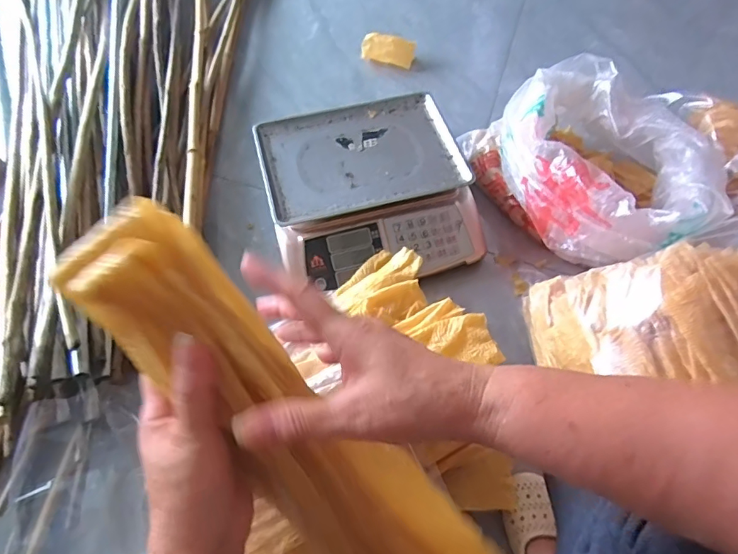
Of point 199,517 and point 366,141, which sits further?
point 366,141

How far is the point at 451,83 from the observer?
1.064 meters

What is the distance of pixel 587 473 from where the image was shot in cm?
23.1

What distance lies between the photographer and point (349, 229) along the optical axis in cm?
79.5

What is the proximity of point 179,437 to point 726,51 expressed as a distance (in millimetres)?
1614

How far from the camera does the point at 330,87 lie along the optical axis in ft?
3.502

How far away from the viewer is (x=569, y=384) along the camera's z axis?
0.249 m

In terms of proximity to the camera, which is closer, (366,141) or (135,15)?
(366,141)

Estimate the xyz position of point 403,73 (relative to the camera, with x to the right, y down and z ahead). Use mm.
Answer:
(79, -465, 1100)

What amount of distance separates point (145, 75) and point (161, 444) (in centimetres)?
92.0

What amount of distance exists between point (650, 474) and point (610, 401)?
3.5 centimetres

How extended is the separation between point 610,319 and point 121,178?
795 millimetres

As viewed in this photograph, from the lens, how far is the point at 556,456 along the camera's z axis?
235 mm

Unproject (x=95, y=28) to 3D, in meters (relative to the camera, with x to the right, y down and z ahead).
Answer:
(-0.584, -0.531, 1.026)

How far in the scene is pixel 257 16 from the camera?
1.178m

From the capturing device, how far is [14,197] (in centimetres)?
85.3

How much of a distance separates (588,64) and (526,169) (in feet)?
0.955

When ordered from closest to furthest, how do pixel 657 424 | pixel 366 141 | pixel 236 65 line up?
pixel 657 424 → pixel 366 141 → pixel 236 65

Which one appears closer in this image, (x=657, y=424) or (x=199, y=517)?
(x=657, y=424)

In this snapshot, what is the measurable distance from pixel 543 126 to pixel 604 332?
35.8 centimetres

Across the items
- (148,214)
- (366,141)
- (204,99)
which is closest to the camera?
(148,214)

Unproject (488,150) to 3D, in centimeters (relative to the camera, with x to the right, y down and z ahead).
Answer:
(22.4, -23.6, 89.6)

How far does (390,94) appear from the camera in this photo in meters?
1.071
